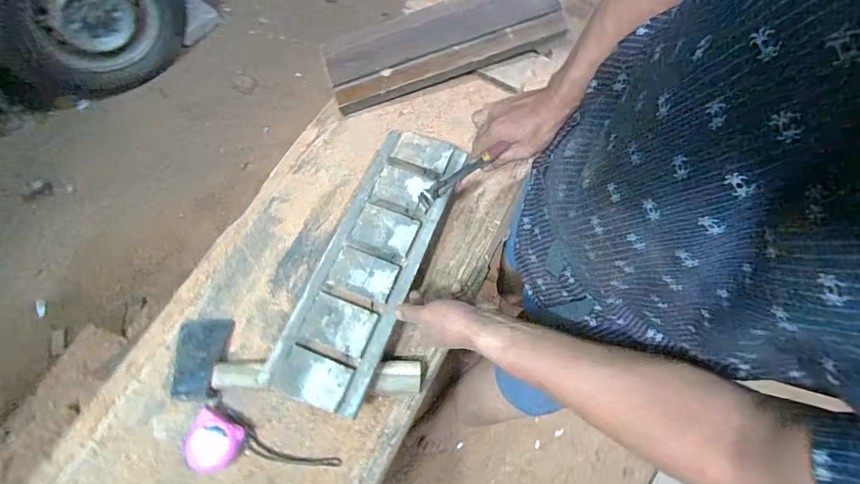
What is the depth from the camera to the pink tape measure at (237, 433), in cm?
55.6
